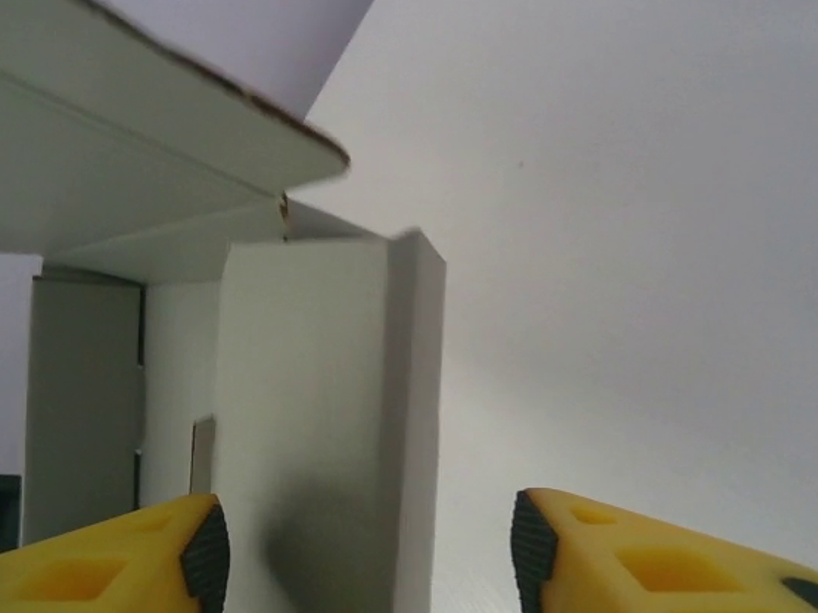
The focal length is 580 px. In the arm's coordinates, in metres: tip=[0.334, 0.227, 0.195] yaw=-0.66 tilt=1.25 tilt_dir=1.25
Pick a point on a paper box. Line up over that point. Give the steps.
Paper box: pixel (327, 436)
Going straight down, the gripper lands at: (373, 519)
Gap right in the picture ≈ -0.001 m
Gap up in the picture ≈ 0.011 m
Picture right, in the arm's axes = (cos(yaw), sin(yaw)) = (cos(-0.66), sin(-0.66)) = (0.790, -0.613)
Picture up, in the arm's axes = (-sin(yaw), cos(yaw)) = (0.613, 0.790)
Move = gap right · picture right + gap up · picture up = -0.001 · (0.790, -0.613) + 0.011 · (0.613, 0.790) = (0.006, 0.009) m
New position = tip + move = (0.334, 0.227) + (0.006, 0.009) = (0.340, 0.236) m
Distance to move = √(0.006² + 0.009²) = 0.011 m
Lined up to begin with (within 0.02 m)? 0.011 < 0.02, so yes
